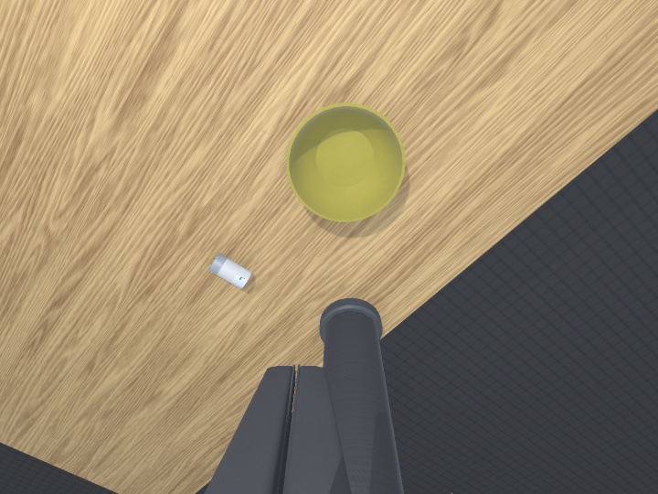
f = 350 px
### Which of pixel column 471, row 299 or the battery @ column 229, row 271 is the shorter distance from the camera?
battery @ column 229, row 271

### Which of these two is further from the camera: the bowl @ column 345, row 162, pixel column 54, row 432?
pixel column 54, row 432

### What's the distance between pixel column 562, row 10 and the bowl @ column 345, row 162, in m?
0.254

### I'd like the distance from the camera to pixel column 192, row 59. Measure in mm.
365

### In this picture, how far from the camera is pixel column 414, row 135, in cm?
39.4

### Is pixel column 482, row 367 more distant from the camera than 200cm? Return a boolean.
False

